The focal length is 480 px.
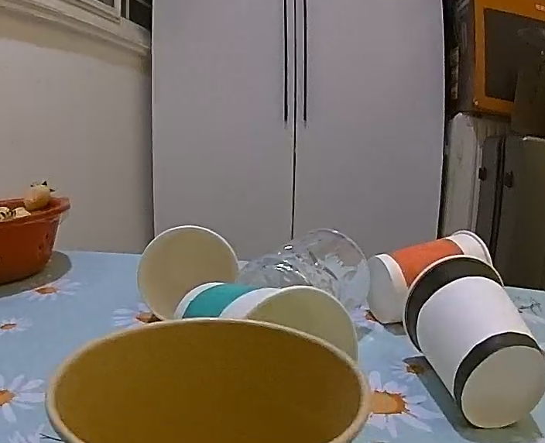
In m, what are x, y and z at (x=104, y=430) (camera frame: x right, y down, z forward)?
(-0.042, 0.051, 0.105)

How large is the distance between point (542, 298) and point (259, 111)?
4.205ft

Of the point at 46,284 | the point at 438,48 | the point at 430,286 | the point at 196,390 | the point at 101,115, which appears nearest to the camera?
the point at 196,390

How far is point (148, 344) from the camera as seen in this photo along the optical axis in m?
0.120

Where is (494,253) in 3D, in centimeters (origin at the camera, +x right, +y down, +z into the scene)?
(59.4, 5.8, 117.9)

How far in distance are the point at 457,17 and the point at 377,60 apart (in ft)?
1.062

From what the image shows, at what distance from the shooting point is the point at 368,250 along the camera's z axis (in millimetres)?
1641

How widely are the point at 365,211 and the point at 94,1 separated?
1.101m

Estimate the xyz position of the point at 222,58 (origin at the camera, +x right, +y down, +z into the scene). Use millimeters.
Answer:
(-158, -578, 1599)

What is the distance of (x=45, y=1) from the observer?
995 millimetres

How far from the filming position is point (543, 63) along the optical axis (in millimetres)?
1081

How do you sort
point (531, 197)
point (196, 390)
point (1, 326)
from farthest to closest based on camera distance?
point (531, 197), point (1, 326), point (196, 390)

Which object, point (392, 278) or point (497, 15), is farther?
point (497, 15)

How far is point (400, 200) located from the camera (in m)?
1.596

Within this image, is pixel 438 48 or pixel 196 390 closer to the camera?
pixel 196 390

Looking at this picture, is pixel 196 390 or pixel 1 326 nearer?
pixel 196 390

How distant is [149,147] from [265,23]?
2.067 ft

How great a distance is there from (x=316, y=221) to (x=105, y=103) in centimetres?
79.8

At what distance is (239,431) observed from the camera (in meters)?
0.126

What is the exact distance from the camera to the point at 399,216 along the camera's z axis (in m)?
1.604

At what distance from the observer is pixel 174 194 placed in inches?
66.85

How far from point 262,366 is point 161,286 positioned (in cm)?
23.1

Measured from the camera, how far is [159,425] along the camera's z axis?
0.397 ft
